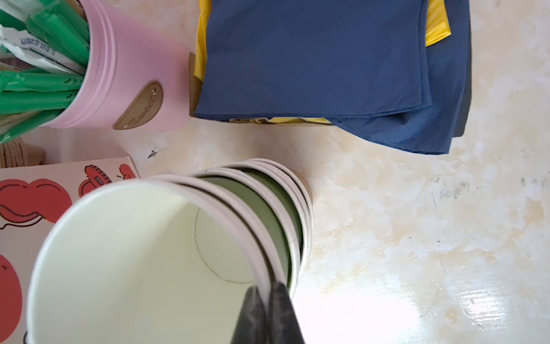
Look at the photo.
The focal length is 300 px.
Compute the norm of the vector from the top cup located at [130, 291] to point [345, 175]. around 223 mm
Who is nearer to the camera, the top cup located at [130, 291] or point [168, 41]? the top cup located at [130, 291]
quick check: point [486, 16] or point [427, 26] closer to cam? point [427, 26]
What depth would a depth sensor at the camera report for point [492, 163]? around 277 mm
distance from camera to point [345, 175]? around 310 mm
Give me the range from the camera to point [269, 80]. around 263 mm
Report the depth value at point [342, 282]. around 323 mm
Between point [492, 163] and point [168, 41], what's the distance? around 329 mm
